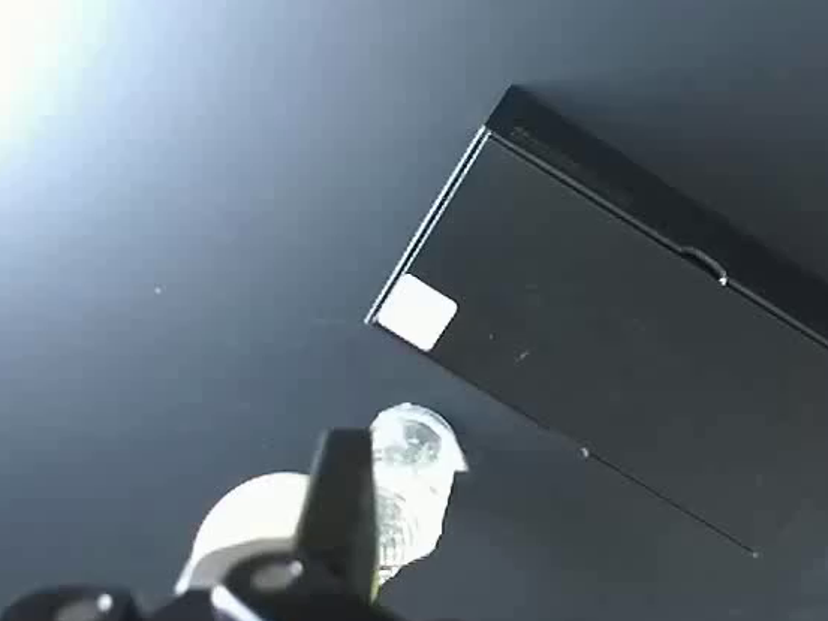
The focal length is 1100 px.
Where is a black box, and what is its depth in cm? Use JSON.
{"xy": [581, 292], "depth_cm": 44.2}
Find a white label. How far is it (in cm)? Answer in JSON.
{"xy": [415, 310], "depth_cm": 45.8}
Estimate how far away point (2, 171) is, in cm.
55.2
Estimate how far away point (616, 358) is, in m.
0.452
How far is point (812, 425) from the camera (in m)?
0.449
